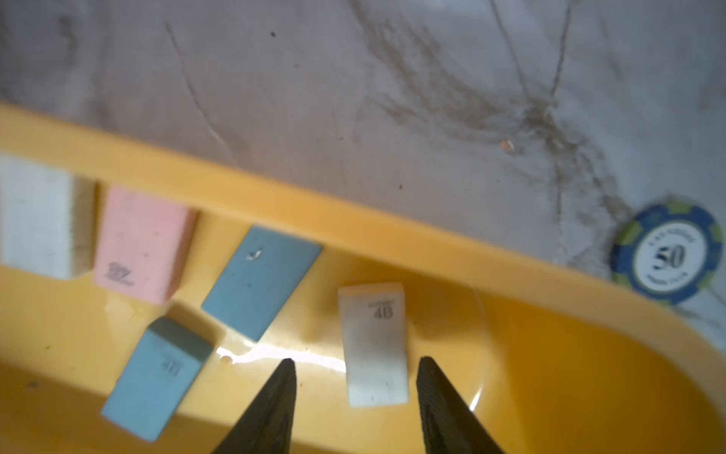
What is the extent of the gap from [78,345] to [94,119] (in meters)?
0.089

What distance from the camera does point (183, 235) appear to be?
0.295 ft

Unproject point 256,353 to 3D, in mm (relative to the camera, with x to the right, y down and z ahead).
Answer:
(-45, 50, 108)

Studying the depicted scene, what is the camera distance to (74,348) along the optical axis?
108mm

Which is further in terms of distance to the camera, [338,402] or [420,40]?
[338,402]

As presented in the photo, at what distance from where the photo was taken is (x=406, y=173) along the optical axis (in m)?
0.098

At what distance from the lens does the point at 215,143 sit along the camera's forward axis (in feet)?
0.313

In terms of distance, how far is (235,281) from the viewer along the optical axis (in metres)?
0.091

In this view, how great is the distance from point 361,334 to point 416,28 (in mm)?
103

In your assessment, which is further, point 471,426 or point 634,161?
point 634,161

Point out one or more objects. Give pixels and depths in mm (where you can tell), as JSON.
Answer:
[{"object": "white block eraser", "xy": [374, 338], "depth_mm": 95}, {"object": "shallow yellow plastic storage box", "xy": [275, 205]}]

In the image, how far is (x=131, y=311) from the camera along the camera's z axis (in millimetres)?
104

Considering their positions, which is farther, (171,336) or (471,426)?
(171,336)

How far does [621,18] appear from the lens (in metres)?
0.087

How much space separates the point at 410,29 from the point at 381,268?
0.080 metres

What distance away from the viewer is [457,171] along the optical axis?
0.321 ft

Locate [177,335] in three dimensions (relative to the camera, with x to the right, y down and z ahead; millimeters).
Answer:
(-73, 40, 100)

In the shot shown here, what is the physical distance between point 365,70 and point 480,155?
5.1cm
